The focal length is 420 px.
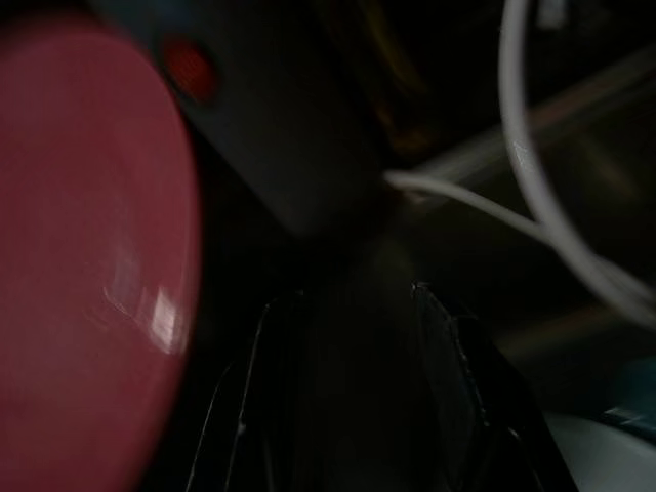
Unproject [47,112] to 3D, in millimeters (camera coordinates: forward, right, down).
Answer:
(187, -127, -56)

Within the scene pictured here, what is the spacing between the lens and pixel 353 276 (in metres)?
0.33

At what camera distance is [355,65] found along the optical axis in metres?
0.33

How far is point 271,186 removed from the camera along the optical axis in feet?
1.09

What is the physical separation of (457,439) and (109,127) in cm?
16.6

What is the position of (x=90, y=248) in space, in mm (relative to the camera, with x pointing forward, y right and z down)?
(166, -96, 5)

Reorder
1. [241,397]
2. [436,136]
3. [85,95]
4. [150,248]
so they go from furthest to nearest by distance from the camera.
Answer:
[436,136], [85,95], [150,248], [241,397]

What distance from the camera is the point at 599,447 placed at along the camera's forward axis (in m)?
0.26

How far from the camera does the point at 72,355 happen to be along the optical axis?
161mm

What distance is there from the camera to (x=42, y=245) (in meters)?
0.18

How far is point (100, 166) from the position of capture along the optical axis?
0.17 metres

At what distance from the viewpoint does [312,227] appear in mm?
343

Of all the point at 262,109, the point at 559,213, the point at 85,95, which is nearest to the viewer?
the point at 85,95

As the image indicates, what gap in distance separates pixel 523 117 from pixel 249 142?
0.616ft

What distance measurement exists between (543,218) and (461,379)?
0.532 ft

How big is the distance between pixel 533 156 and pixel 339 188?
149 mm

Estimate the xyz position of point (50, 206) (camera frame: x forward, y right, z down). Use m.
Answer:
(0.182, -0.123, -0.013)

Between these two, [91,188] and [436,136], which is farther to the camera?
[436,136]

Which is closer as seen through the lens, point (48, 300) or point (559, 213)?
point (48, 300)

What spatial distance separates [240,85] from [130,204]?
16.0 centimetres

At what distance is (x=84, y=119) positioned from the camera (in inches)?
6.88

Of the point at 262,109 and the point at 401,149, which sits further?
the point at 401,149

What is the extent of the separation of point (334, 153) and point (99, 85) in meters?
0.18
